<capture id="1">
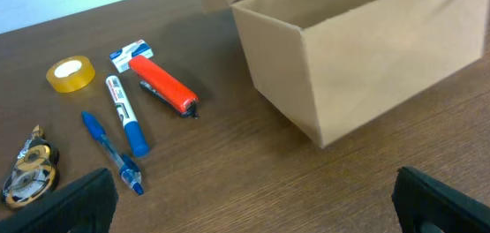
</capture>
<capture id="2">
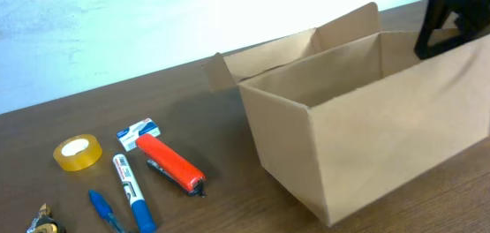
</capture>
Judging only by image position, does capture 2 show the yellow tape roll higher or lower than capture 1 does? Lower
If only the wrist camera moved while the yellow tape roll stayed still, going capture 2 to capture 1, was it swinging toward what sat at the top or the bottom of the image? The bottom
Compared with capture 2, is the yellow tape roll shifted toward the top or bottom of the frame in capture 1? Top
